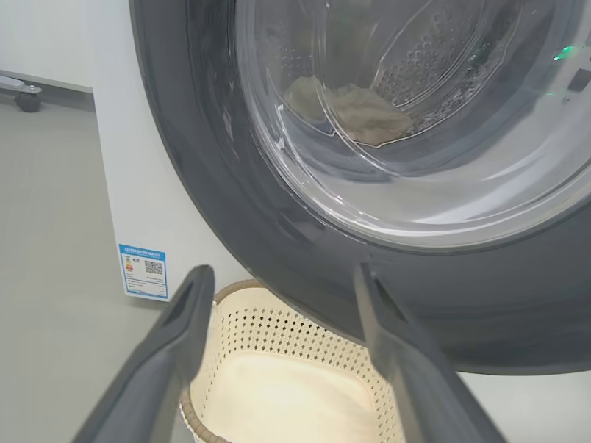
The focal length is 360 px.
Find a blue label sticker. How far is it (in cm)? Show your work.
Location: (142, 261)
Endpoints: (122, 273), (165, 270)
Size in the image = sqrt((165 - 122)**2 + (273 - 270)**2) = 43 px
True size ~ 5.5 cm
Distance from the camera = focal length * true size / size in the image = 360 * 5.5 / 43 = 46.0 cm
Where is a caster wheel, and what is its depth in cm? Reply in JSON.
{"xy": [28, 99], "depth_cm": 80.1}
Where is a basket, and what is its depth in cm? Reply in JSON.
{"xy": [289, 400], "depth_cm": 46.4}
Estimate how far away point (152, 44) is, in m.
0.26
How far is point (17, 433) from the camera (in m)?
0.38
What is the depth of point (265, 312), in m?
0.48
